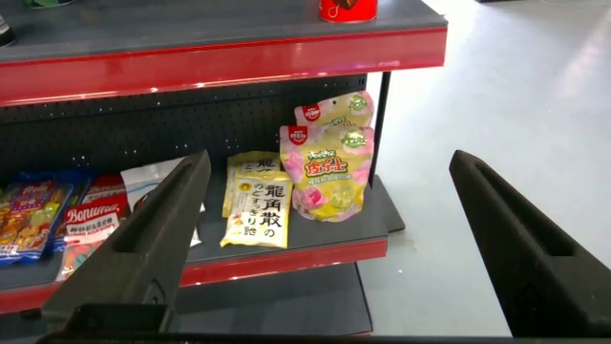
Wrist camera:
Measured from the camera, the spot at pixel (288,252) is 625 mm away.
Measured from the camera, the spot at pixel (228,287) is 984 mm away.
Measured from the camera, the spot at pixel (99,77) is 305 mm away.
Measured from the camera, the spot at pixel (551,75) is 2015 mm away.
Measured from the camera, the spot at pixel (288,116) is 755 mm away.
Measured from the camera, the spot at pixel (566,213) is 1357 mm away.
